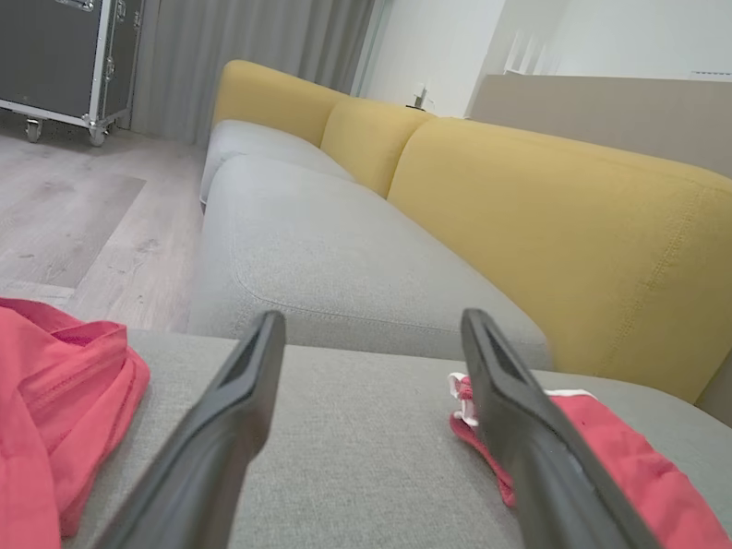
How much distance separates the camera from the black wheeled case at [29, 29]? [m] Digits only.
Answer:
1.94
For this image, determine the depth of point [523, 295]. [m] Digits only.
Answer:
0.91
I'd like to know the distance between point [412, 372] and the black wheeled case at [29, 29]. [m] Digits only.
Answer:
2.44
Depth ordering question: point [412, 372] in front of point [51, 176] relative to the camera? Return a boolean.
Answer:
true
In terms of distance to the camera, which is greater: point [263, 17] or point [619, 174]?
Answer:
point [263, 17]
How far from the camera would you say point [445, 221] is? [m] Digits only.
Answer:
1.26
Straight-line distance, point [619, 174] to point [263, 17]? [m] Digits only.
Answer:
3.09
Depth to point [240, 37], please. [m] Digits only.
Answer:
3.17
